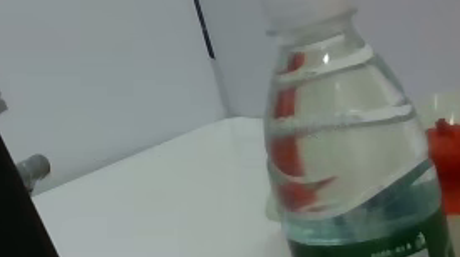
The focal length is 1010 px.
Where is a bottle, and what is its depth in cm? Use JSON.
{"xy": [353, 177], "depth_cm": 36.2}
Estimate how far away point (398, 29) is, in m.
0.715
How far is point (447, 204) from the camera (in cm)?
47.9
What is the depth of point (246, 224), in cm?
66.6
